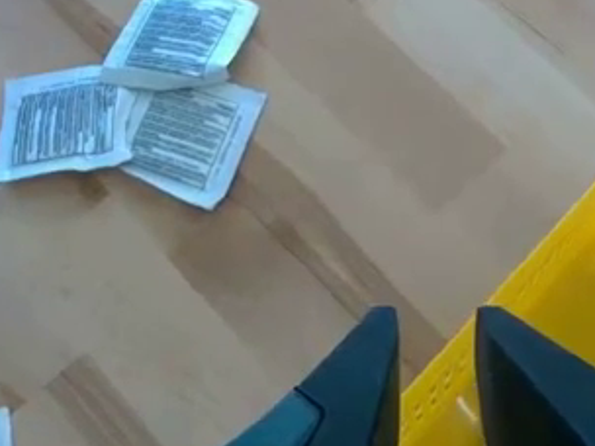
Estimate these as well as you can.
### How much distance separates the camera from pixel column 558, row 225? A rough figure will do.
186 mm

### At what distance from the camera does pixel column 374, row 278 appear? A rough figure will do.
245 mm

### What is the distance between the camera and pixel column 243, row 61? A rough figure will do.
280 mm

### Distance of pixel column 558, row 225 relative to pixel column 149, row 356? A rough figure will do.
153 mm

